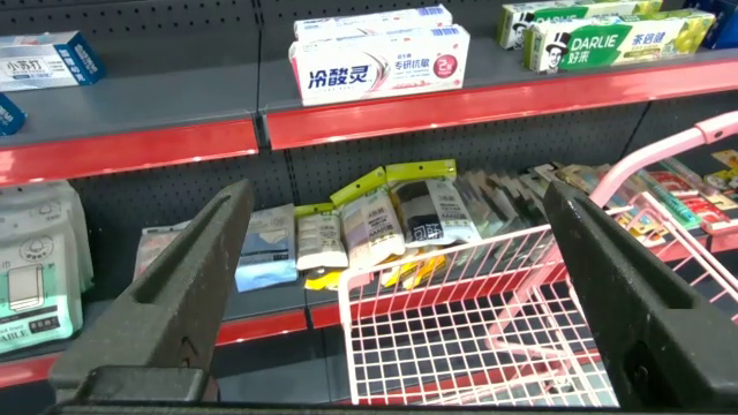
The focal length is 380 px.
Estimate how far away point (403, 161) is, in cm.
88.5
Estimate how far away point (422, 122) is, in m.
0.451
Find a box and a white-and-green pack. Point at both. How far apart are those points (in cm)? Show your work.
Box: at (47, 61), depth ≈ 45.9 cm
White-and-green pack: at (582, 44), depth ≈ 46.5 cm
Offset in the image plane ≈ 64.8 cm
Depth offset = 46.5 - 45.9 = 0.6 cm
Straight-line distance = sqrt(offset in the image plane^2 + depth offset^2) = sqrt(64.8^2 + 0.6^2) = 64.8 cm
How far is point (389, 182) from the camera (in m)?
0.839
